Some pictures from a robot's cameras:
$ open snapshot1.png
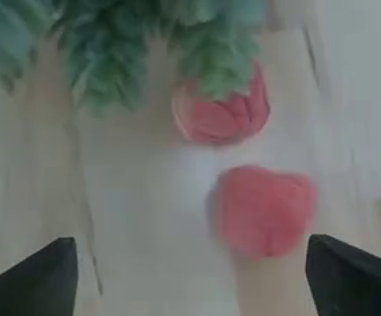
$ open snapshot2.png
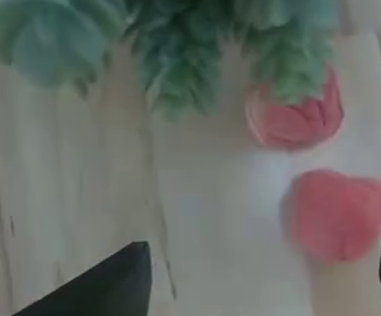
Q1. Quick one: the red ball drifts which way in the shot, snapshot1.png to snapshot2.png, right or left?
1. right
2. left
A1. 1

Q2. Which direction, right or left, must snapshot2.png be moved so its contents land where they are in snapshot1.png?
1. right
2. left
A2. 2

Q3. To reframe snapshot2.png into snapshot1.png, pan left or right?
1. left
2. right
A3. 2

